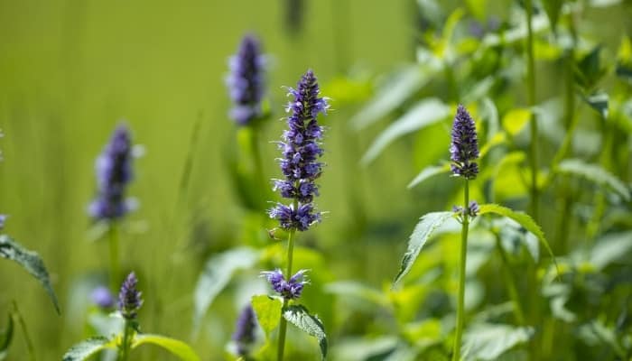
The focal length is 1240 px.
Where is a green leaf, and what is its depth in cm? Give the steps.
Position in the image: (408, 125)
Edge pixels: (360, 161), (442, 102)
Apparent size = sqrt((442 - 360)**2 + (161 - 102)**2) = 101 px
Real size ~ 7.1 cm
Depth = focal length * real size / apparent size = 1240 * 7.1 / 101 = 87.2 cm
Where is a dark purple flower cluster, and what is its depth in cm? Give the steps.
Position in the image: (301, 155)
Edge pixels: (293, 227), (310, 70)
Apparent size = sqrt((310 - 293)**2 + (227 - 70)**2) = 158 px
Real size ~ 8.9 cm
Depth = focal length * real size / apparent size = 1240 * 8.9 / 158 = 69.8 cm
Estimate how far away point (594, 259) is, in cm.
92.5
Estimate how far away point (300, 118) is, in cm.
70.0
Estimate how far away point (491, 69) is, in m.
0.89
